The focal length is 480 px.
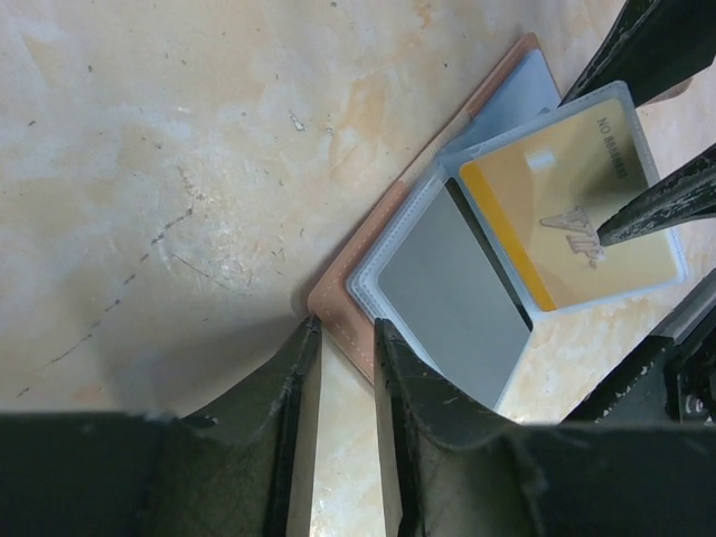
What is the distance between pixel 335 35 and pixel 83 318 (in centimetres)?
11.0

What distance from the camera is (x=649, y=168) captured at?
6.30 inches

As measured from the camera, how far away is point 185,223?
0.415 ft

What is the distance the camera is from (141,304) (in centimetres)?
12.1

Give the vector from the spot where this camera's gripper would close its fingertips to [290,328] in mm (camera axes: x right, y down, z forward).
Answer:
(-17, -1, 0)

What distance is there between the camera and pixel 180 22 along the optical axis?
12.2 centimetres

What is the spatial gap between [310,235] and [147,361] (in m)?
0.060

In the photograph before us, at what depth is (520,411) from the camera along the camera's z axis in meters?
0.234

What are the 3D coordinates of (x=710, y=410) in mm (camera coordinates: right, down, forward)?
(260, 104, 359)

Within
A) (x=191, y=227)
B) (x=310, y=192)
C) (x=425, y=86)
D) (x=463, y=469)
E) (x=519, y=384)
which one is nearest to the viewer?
(x=463, y=469)

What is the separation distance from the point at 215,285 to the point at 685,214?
148mm

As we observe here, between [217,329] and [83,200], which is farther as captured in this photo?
[217,329]

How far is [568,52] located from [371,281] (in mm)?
164

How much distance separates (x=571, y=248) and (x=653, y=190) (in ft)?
0.138

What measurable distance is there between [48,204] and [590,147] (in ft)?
0.522

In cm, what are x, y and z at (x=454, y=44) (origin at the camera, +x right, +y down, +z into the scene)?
(3.7, -8.6, 18.5)

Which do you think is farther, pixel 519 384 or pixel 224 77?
pixel 519 384

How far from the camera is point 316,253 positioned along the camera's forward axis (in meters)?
0.153

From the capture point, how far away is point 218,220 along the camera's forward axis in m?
0.132

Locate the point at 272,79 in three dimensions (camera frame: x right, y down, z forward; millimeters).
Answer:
(-25, -55, 139)

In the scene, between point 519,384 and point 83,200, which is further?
point 519,384

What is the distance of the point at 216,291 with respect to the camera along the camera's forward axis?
134 mm

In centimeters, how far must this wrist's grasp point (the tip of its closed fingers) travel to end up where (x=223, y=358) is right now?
3.8

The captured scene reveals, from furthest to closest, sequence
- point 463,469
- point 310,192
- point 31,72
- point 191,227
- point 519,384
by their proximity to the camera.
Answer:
point 519,384, point 310,192, point 191,227, point 31,72, point 463,469

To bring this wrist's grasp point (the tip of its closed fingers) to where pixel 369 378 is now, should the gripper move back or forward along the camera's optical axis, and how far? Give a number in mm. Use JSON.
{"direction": "forward", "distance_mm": 19}

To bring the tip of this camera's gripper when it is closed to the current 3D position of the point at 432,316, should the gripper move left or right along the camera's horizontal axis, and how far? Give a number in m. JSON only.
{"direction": "right", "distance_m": 0.031}

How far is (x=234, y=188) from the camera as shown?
0.441 feet
